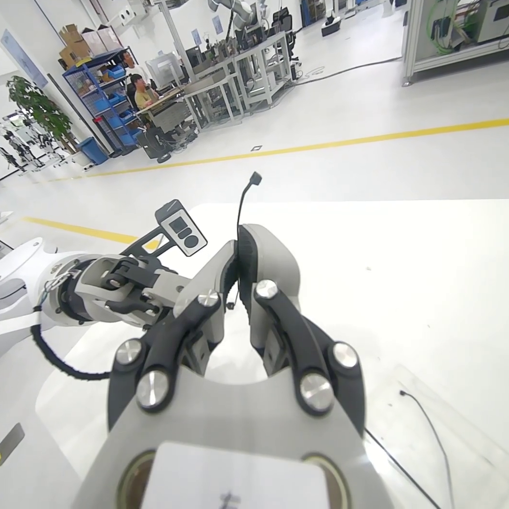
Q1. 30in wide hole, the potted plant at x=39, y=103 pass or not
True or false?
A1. True.

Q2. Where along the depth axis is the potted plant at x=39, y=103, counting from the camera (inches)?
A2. 163.1in.

